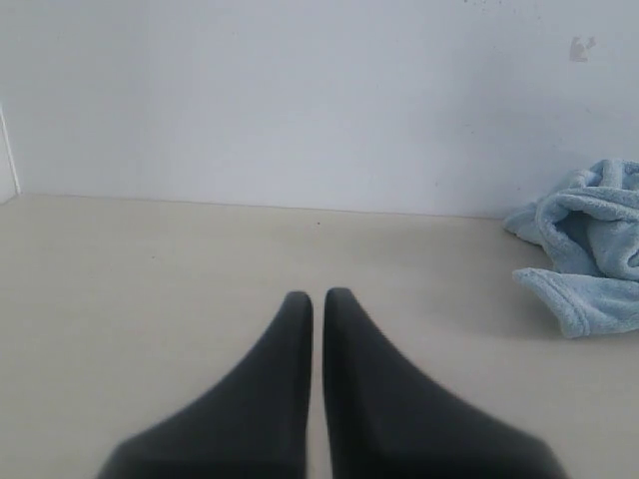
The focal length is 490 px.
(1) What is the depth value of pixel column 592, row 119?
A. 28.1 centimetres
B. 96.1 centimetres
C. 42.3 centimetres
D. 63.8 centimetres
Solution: D
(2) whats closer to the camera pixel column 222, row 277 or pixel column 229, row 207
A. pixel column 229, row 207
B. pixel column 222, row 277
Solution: B
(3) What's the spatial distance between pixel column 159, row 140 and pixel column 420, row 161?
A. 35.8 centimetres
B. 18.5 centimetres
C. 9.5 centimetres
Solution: A
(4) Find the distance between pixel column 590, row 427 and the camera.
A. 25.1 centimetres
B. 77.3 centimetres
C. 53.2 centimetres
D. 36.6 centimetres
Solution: D
